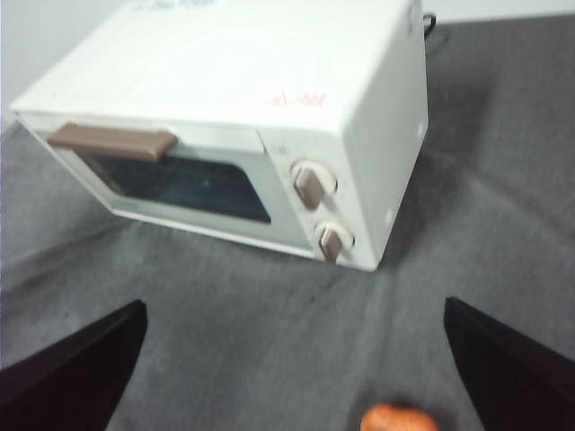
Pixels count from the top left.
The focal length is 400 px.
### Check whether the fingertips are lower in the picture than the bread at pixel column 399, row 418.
No.

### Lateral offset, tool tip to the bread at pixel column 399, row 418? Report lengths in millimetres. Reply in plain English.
Laterally, the bread at pixel column 399, row 418 lies away from the gripper tips by 74 millimetres to the right.

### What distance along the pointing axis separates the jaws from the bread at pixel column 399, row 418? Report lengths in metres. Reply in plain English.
The along-axis distance from the fingertips to the bread at pixel column 399, row 418 works out to 0.114 metres.

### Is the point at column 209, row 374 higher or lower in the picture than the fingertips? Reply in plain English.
The point at column 209, row 374 is lower in the picture.

